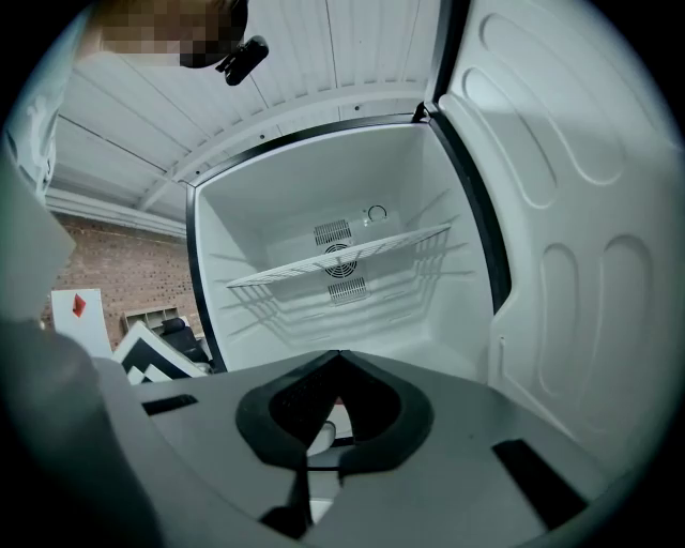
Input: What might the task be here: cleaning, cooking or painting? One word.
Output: Cleaning
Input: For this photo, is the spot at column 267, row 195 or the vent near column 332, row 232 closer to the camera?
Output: The spot at column 267, row 195
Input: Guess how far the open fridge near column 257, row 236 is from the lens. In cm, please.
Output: 35.6cm
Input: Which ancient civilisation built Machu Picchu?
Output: The Inca
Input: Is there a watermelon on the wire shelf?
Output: No, there isn't.
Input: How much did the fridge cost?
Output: The photo doesn't show the fridge's price, so I can't tell.
